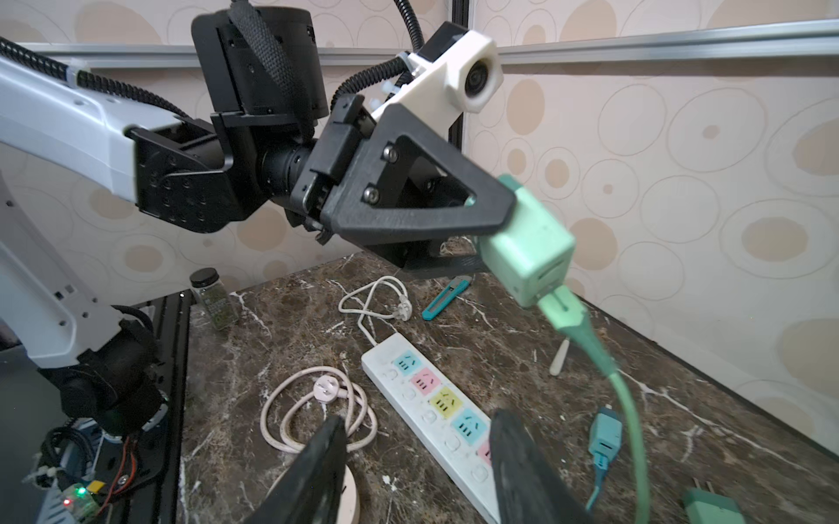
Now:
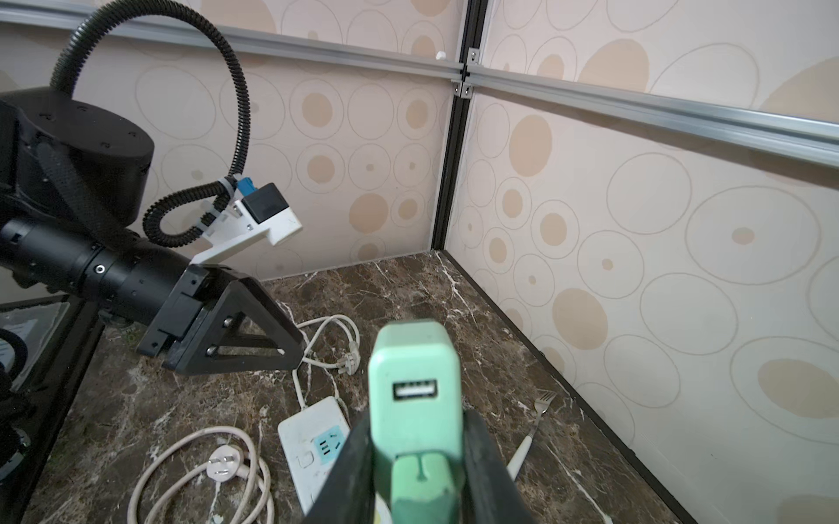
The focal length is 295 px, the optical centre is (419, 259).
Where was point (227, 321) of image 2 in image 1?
moved
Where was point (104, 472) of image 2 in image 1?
[231, 411]
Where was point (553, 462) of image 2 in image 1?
[590, 356]
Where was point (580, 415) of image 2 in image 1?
[605, 321]
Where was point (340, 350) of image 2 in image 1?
[392, 306]
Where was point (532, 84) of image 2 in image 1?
[520, 52]
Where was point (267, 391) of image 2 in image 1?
[341, 341]
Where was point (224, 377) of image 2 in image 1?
[302, 337]
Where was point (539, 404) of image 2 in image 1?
hidden
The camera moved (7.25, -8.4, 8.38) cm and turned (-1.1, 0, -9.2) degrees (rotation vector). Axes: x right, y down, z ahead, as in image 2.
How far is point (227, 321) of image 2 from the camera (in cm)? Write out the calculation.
In image 1: it moved, so can't triangulate
Depth ≈ 21.6 cm
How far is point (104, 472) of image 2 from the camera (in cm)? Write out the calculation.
In image 1: (231, 411)
Lens distortion: small, but non-square pixels can throw off triangulation
Depth ≈ 35.0 cm
